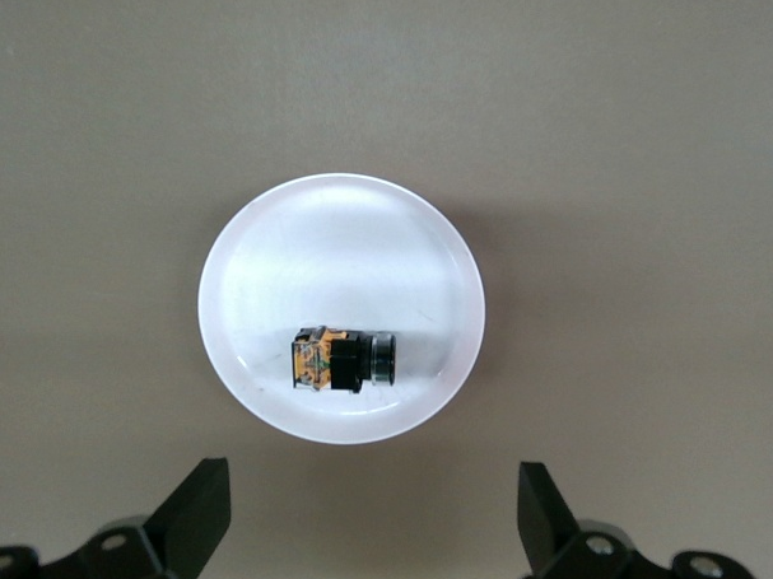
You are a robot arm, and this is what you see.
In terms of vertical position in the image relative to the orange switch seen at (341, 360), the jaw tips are further down.
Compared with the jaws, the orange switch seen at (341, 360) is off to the left.
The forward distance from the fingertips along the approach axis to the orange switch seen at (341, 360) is 15.3 cm.
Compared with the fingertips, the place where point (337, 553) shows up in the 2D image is lower.
